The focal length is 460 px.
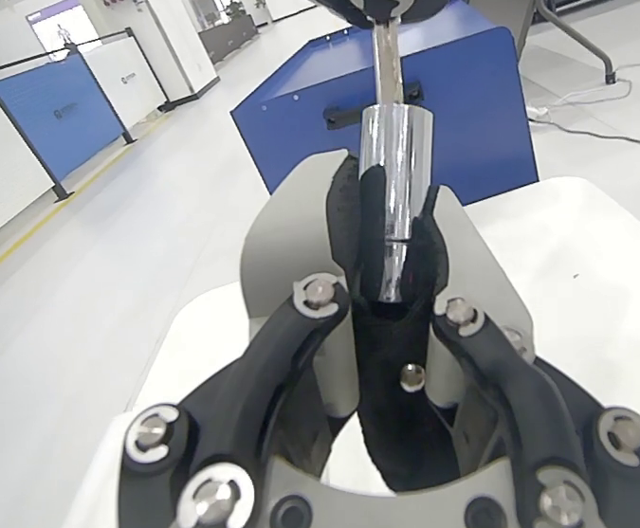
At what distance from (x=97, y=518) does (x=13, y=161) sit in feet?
13.987

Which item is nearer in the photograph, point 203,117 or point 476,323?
point 476,323

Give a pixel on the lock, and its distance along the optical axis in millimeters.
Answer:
(394,202), 112 millimeters

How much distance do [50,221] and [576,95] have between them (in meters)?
3.877

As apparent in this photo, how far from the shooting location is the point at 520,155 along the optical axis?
0.613 m

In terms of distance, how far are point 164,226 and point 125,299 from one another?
71.4 centimetres

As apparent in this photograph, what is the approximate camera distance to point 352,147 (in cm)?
64.5

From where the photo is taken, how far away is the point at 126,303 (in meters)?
2.159

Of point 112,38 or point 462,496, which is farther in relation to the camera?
point 112,38

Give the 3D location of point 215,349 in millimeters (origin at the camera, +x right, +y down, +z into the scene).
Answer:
(-121, 99, 578)

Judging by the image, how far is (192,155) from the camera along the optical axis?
390.8cm

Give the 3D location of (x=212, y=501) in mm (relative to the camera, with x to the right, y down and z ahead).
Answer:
(-14, 31, 65)

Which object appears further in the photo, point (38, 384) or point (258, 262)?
point (38, 384)

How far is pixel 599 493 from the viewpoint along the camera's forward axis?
6.4 cm

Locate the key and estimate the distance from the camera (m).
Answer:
(387,63), 0.118 m

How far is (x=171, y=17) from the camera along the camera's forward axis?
225.55 inches

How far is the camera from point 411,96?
0.579 m

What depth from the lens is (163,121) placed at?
5.764m

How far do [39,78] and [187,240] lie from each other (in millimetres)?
3004
